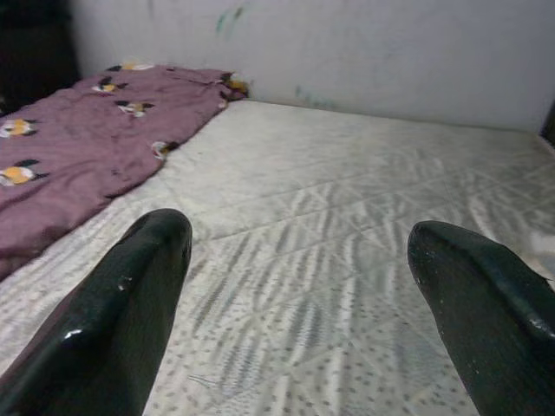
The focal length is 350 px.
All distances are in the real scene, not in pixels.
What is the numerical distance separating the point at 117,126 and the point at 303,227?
690 mm

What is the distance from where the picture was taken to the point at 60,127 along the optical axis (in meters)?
1.039

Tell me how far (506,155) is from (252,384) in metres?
0.982

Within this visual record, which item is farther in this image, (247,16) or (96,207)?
(247,16)

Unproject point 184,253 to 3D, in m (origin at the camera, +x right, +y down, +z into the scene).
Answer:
(-0.026, 0.013, 0.098)

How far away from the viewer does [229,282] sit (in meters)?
0.573

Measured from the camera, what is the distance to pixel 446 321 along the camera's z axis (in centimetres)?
8.5

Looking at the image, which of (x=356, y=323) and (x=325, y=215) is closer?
(x=356, y=323)

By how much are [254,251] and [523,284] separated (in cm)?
58.4

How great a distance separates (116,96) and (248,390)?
114.3cm

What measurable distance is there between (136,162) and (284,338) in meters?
0.599

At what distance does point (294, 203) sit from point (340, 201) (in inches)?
4.09

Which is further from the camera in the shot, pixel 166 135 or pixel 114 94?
pixel 114 94

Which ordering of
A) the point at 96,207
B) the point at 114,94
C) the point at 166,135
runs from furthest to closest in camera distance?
the point at 114,94 → the point at 166,135 → the point at 96,207

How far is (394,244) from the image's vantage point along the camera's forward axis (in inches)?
26.52

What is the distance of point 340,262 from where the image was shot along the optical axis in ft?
2.055

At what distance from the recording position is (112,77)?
1351 mm

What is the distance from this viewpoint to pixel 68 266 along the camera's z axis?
59.4cm

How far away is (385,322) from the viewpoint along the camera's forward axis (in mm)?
521

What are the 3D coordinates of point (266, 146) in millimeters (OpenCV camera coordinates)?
(-38, -174, 1021)

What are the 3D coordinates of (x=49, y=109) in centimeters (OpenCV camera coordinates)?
(-74.5, -31.4, 114.7)

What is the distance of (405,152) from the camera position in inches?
40.20

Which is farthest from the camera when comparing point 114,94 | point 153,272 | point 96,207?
point 114,94
